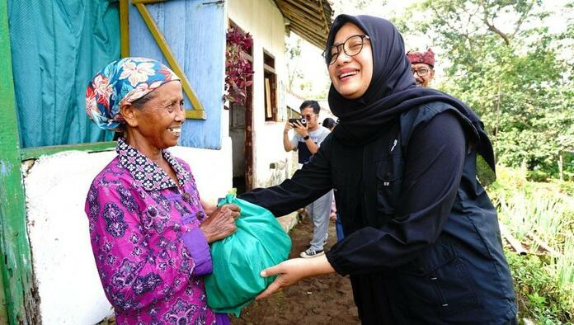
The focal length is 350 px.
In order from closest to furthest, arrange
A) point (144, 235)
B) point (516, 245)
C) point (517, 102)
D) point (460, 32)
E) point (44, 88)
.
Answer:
point (144, 235) → point (44, 88) → point (516, 245) → point (517, 102) → point (460, 32)

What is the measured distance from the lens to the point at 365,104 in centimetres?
142

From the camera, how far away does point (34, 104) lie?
2080mm

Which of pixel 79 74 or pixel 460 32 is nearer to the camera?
pixel 79 74

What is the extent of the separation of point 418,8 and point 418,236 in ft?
54.0

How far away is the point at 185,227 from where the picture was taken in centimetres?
133

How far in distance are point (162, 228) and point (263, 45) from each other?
569 centimetres

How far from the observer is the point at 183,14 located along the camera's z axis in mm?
3072

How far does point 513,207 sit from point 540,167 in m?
7.58

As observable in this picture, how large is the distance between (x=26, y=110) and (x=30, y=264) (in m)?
0.92

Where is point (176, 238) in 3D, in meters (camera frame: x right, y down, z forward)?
(-0.40, 0.27, 1.25)

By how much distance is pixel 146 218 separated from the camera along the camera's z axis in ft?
4.02

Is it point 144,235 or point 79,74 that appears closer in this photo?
point 144,235

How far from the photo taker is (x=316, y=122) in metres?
4.64

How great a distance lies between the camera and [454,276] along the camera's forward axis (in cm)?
127

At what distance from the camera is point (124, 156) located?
4.25ft

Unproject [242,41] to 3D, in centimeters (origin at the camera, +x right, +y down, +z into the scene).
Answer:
(-48, -132, 383)

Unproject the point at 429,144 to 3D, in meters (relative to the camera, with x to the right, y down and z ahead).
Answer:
(0.49, -0.06, 1.21)

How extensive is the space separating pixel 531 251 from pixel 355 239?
403 centimetres

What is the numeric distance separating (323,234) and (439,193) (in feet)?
11.8

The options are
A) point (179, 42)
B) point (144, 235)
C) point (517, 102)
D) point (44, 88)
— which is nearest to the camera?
point (144, 235)

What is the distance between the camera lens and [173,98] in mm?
1333
